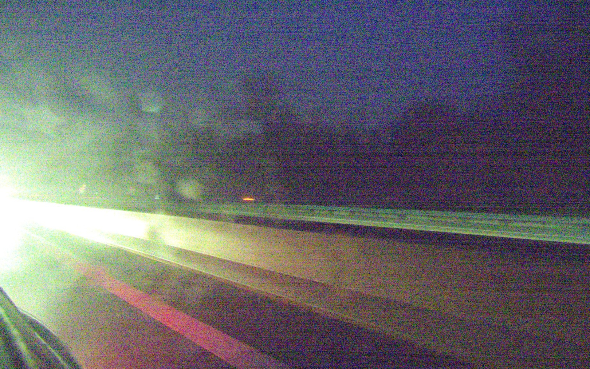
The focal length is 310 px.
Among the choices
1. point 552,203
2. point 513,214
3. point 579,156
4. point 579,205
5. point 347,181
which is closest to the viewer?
point 513,214

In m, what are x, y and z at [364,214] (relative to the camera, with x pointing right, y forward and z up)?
(6.76, 27.79, -2.73)

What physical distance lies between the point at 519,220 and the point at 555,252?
690 inches

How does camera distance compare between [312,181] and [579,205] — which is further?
[312,181]

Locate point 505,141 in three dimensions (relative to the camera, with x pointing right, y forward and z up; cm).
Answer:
(1727, 2458, 325)

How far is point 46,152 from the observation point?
4.02 m

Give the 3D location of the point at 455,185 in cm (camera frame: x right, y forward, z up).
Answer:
(1434, 2666, -15)

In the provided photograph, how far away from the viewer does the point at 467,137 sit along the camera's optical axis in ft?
80.8

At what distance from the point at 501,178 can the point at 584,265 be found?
24734mm

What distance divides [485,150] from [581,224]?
8.44m

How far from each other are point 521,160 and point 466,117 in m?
5.81

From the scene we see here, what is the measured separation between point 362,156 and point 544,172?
19.1 meters

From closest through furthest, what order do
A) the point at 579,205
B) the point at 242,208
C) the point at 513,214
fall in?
the point at 513,214 < the point at 579,205 < the point at 242,208

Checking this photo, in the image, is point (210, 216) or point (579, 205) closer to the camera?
point (210, 216)

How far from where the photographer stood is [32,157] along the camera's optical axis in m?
4.02

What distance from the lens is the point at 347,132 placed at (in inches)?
1545

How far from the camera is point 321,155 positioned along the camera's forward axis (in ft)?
123

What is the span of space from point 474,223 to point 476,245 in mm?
17435

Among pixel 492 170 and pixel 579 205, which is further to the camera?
pixel 492 170

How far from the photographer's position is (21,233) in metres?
10.9

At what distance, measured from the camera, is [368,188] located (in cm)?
3512

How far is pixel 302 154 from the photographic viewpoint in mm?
36871

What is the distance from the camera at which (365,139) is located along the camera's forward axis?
34.9 m
